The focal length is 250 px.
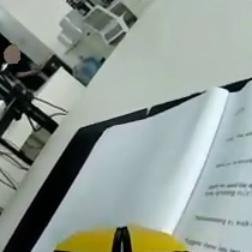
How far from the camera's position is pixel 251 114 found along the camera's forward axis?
0.379 feet

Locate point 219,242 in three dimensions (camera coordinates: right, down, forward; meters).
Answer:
(0.036, 0.045, 0.086)

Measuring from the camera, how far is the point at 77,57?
4100mm

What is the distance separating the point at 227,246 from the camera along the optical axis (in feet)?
0.268

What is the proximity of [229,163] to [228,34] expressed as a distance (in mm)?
157

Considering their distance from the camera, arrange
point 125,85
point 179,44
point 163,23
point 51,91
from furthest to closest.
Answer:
point 51,91 → point 163,23 → point 125,85 → point 179,44

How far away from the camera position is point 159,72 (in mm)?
289

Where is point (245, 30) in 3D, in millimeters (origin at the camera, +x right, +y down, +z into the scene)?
(107, -84, 196)

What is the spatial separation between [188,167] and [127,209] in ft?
0.164

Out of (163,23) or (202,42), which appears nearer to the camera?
(202,42)

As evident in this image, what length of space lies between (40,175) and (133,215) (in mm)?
297

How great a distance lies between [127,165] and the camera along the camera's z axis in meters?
0.197

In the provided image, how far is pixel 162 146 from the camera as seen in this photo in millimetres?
170

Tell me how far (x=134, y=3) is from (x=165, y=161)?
279.4 cm

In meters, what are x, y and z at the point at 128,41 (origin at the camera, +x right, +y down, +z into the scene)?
(0.008, -0.198, 0.571)

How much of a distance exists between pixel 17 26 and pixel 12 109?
417.1 centimetres

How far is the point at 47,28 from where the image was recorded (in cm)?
402.1

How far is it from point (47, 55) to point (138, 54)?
4.112 m

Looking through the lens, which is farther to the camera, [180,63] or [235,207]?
[180,63]

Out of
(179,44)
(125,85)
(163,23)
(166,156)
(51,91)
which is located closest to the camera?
(166,156)

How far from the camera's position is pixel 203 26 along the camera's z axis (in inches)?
10.88

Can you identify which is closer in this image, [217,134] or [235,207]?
[235,207]

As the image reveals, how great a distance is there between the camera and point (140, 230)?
10.4 centimetres
